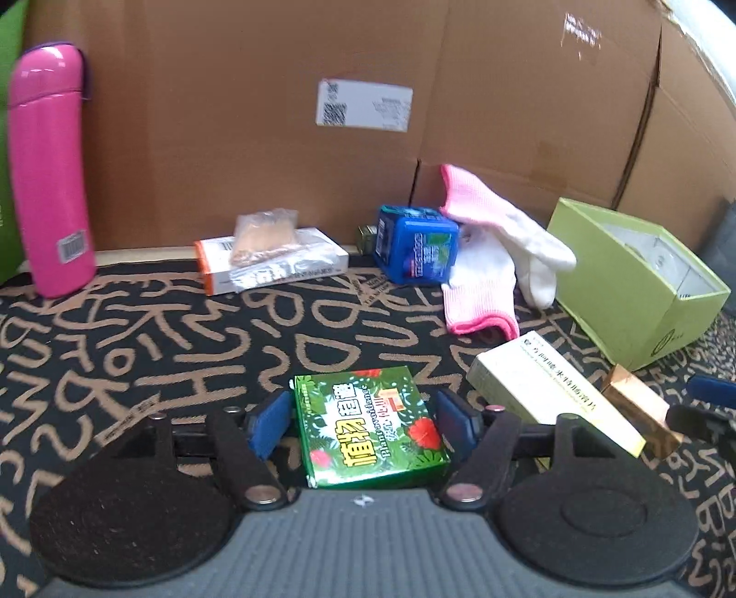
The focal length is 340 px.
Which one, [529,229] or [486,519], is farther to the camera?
[529,229]

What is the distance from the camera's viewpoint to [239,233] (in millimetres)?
248

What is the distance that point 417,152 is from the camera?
285 mm

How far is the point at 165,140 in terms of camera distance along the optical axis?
0.22 m

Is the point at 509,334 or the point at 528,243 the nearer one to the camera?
the point at 509,334

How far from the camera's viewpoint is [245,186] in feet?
0.88

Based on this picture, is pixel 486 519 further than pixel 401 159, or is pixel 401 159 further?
pixel 401 159

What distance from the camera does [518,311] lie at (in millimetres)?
280

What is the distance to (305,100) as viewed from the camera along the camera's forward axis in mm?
234

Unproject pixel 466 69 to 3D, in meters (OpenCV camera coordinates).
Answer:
(0.093, -0.218, 0.238)

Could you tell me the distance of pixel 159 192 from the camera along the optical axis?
0.811ft

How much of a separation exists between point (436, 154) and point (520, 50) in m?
0.15

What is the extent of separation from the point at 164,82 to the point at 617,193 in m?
0.56

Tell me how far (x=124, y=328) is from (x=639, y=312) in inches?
15.29

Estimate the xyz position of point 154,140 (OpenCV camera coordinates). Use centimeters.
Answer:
(-17.4, -14.3, 21.8)

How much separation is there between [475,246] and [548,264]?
68 millimetres

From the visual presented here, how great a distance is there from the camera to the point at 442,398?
0.13 meters

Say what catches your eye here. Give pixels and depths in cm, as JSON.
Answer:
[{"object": "blue box", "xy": [414, 249], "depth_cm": 26.0}, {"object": "pale yellow box", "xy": [548, 391], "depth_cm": 17.3}, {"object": "green box", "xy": [373, 437], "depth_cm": 12.1}, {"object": "pink-and-white gloves", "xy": [488, 258], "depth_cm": 28.0}, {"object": "patterned mat", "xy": [184, 345], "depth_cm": 18.8}, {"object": "lime-green carton", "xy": [612, 295], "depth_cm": 24.0}]
